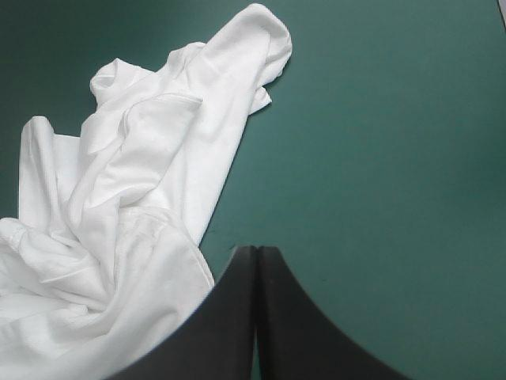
Input: How far in front of the tool tip does the white fabric at x=104, y=271 sit along the approach axis, ignoring sideways offset, in centimetres? Just the number.
Output: 17.9
Input: Left of the end effector or right of it, where's the white fabric at x=104, y=271?
Output: left
